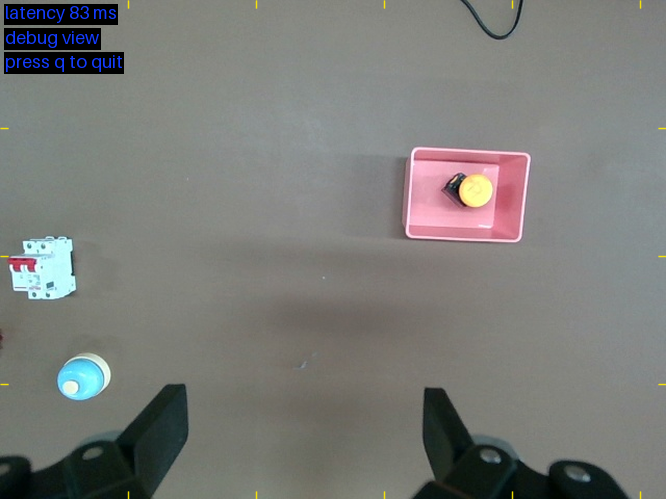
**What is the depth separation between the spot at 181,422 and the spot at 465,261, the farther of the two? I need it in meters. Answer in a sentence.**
Taking the spot at 181,422 as the reference, the spot at 465,261 is farther away by 0.424 m.

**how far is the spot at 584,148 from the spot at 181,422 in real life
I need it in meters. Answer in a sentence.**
Measured in 3D, the distance from the spot at 181,422 to the spot at 584,148 is 0.601 m.

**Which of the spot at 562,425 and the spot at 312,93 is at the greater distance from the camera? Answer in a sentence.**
Between the spot at 562,425 and the spot at 312,93, the more distant from the lens is the spot at 562,425.

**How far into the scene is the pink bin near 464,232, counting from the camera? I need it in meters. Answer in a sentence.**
In this image, the depth of the pink bin near 464,232 is roughly 0.540 m.

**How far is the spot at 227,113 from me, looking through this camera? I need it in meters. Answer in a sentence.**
Relative to the camera, the spot at 227,113 sits at a depth of 0.532 m.

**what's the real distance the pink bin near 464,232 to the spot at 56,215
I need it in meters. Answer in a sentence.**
Between the pink bin near 464,232 and the spot at 56,215, the distance is 0.556 m.

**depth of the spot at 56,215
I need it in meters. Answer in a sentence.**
The camera depth at the spot at 56,215 is 0.549 m.

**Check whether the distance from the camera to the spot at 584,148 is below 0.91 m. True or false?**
true

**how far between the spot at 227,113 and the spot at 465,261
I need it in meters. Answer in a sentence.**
In the real scene, the spot at 227,113 and the spot at 465,261 are separated by 0.384 m, point to point.

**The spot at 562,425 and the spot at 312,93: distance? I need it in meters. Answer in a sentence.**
A string stretched from the spot at 562,425 to the spot at 312,93 would measure 0.614 m.

